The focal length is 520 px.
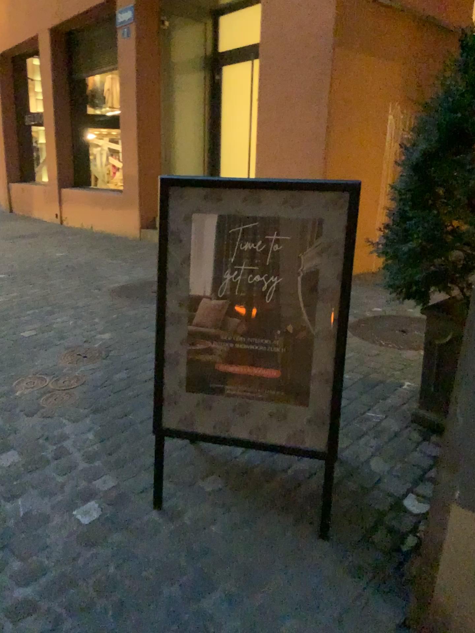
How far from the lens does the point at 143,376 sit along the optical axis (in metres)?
2.83

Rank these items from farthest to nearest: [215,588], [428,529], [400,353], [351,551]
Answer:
[400,353], [351,551], [215,588], [428,529]

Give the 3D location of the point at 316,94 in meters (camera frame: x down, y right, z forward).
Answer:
(-1.92, 0.72, 4.67)

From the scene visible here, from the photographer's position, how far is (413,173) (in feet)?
7.05

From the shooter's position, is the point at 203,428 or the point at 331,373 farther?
the point at 203,428

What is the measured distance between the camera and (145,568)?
5.19 feet

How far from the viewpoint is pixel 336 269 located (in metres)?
1.61

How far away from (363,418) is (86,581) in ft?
4.60

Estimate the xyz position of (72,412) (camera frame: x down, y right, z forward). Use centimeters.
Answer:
(49, -78, 246)

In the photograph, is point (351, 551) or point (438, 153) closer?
point (351, 551)

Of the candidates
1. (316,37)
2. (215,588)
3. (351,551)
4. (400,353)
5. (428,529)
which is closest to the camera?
(428,529)

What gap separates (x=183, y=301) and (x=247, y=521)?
78 cm

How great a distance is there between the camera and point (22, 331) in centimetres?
354

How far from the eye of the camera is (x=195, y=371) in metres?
1.77

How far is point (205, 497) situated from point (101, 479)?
1.35 feet

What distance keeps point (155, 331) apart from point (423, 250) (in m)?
1.13

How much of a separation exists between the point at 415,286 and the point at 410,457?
706 millimetres

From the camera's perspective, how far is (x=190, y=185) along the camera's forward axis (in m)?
1.70

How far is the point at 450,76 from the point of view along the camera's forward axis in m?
2.07

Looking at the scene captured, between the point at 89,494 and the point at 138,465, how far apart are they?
24cm

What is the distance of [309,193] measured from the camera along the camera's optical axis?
5.22ft

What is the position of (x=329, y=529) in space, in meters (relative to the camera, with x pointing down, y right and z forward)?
(0.73, 0.31, 1.75)
